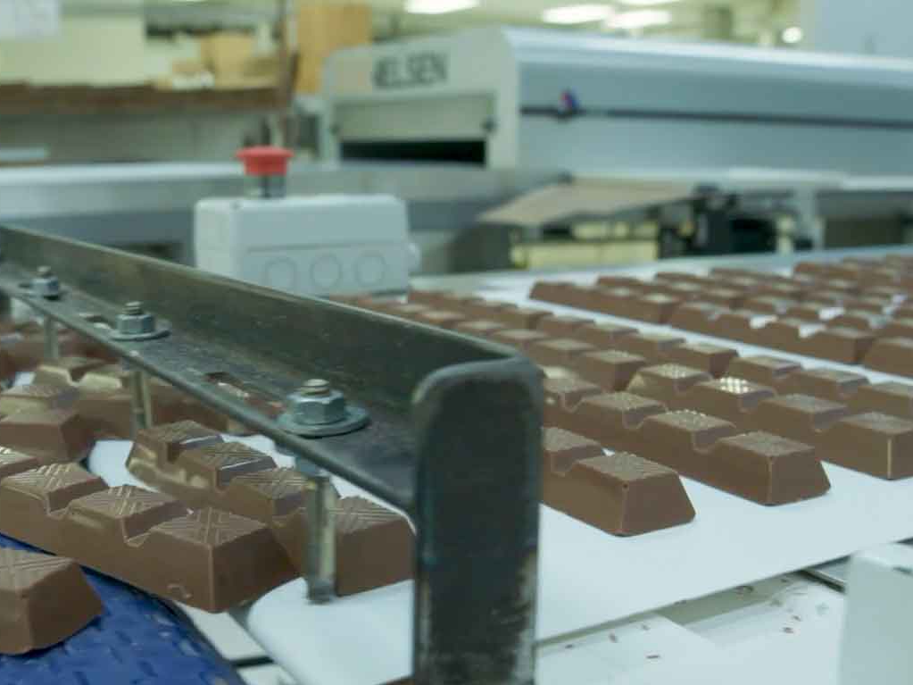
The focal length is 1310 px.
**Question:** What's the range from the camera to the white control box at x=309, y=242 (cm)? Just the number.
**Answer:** 60.1

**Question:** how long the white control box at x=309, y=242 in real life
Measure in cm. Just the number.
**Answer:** 10.3

